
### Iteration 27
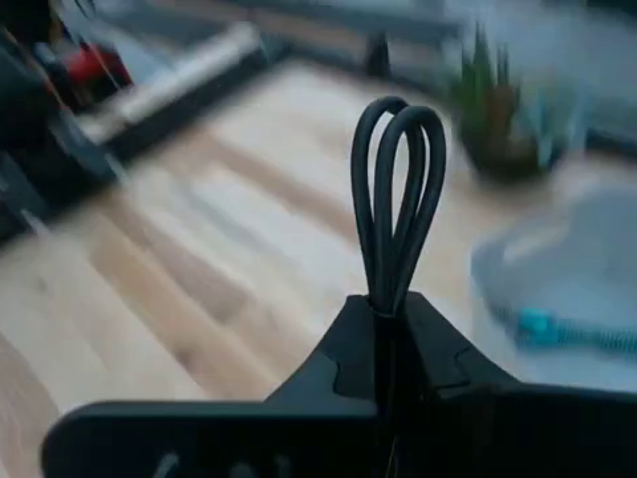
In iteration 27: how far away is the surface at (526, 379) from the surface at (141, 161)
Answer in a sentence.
It's about 50.5 centimeters.

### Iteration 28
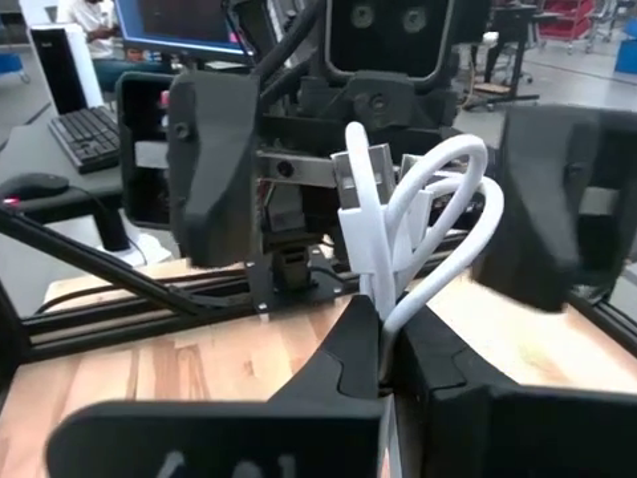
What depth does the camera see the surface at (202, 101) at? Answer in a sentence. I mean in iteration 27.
The camera is 62.2 centimeters from the surface at (202, 101).

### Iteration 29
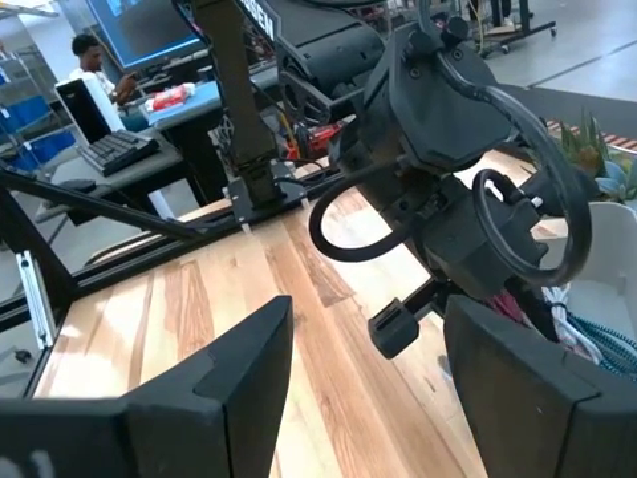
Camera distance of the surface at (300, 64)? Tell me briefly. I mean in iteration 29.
Roughly 29.7 centimeters.
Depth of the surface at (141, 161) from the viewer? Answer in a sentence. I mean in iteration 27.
It's 56.4 centimeters away.
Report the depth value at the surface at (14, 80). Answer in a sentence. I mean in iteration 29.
It's roughly 475.5 centimeters from the lens.
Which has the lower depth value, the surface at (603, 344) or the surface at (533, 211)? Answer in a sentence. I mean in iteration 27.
The surface at (603, 344) is the nearer one.
